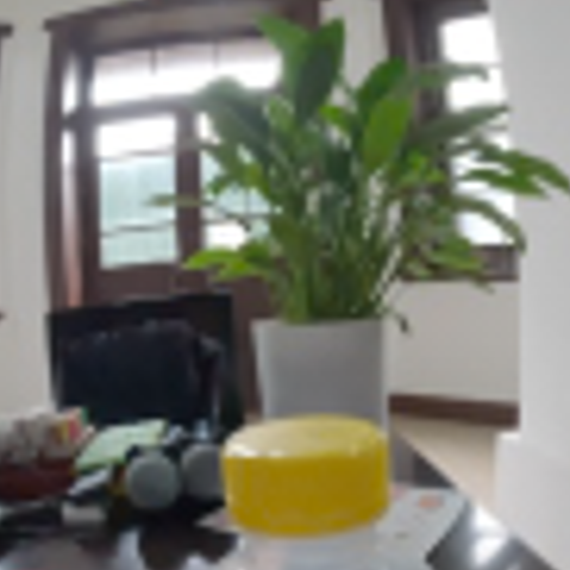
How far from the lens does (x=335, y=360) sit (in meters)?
0.606

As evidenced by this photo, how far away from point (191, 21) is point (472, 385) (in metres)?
3.025

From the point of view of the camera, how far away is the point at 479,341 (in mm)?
3175

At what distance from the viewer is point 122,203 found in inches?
138.72

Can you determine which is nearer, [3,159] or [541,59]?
[541,59]

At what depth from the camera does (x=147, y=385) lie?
107.5 cm

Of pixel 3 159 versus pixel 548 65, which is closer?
pixel 548 65

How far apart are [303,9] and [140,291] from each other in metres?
2.141

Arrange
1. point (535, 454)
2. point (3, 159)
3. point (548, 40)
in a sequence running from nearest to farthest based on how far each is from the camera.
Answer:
point (548, 40), point (535, 454), point (3, 159)

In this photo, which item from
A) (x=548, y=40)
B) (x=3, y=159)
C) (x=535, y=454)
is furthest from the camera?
(x=3, y=159)

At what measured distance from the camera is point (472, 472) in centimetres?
238.6

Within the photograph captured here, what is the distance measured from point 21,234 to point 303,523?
353.9 cm

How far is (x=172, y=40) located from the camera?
3535 millimetres

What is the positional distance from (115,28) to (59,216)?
1340mm

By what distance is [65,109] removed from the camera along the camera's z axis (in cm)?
326.2

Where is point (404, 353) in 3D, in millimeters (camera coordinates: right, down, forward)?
(757, 423, 3423)

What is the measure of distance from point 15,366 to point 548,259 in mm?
3112

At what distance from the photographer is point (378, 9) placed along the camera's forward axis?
3.311 meters

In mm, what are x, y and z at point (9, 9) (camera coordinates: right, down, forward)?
(-1915, -2059, 3092)

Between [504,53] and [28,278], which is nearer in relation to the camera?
[504,53]

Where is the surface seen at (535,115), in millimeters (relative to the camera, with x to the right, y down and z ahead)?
(588, -441, 1193)

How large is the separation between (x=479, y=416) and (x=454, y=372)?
31.7 cm

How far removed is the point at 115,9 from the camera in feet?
10.337
